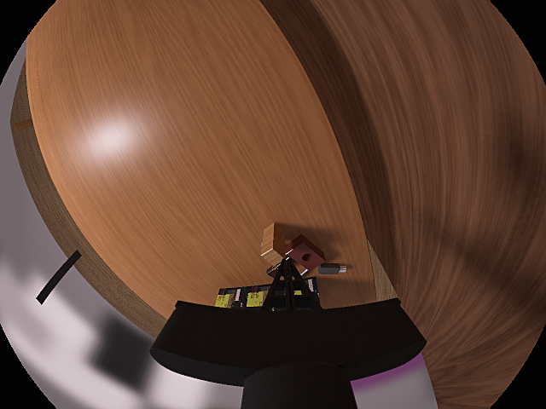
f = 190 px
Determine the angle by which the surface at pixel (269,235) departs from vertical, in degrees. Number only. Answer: 0
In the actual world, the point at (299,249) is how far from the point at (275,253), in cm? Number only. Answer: 6.1
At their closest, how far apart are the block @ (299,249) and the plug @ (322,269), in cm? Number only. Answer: 1.5
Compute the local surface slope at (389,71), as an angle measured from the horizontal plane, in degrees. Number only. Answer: 90
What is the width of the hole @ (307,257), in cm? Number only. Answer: 1.8
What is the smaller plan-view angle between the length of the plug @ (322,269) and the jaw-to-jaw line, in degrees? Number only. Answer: 5
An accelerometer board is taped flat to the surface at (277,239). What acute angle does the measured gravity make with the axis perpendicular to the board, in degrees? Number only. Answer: 90
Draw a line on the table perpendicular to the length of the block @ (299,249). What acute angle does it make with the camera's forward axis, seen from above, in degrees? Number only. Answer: 44
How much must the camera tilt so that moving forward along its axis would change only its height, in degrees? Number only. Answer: 27
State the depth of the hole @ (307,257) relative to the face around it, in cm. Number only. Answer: 0.9
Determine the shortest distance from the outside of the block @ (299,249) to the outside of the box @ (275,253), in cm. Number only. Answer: 2.1
